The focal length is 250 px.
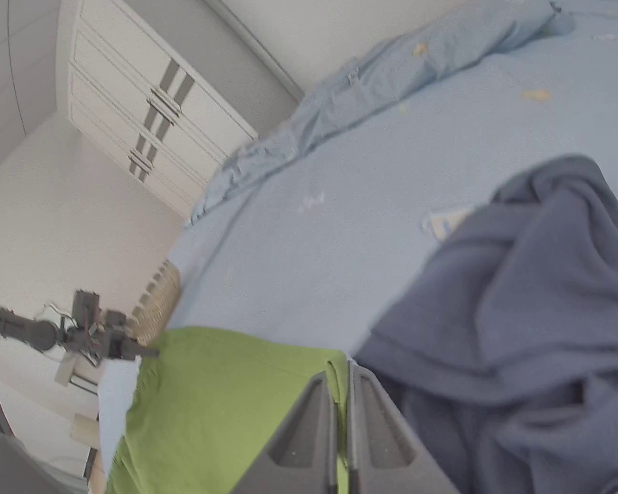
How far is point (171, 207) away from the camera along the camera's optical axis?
2.314 meters

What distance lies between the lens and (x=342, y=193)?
334 mm

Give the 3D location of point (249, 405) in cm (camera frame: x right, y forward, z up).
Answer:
(-5.5, 19.5, -14.0)

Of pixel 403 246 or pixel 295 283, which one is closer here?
pixel 403 246

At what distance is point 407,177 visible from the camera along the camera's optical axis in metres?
0.256

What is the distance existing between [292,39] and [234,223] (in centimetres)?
133.1

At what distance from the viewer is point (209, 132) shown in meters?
1.366

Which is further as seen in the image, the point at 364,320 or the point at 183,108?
the point at 183,108

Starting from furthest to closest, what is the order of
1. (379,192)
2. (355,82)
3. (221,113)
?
(221,113) > (355,82) > (379,192)

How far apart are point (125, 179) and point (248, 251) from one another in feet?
8.072

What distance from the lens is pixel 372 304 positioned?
0.193 metres

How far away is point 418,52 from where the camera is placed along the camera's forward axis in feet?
1.168

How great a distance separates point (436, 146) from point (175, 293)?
0.589 metres

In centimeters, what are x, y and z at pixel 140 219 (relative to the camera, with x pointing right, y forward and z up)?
(-171.1, 224.4, 27.6)

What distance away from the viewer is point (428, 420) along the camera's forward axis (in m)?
0.086

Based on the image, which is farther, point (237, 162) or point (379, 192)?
point (237, 162)

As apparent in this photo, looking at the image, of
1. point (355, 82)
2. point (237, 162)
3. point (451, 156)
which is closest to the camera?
point (451, 156)

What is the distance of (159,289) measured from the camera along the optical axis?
50.7 centimetres

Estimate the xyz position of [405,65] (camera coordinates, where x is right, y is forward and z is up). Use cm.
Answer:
(17.6, 37.8, 34.6)

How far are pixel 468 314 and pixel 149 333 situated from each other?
55.5 cm

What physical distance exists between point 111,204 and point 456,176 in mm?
2816

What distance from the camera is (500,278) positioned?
9.4 cm

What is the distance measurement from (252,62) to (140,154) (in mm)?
1184
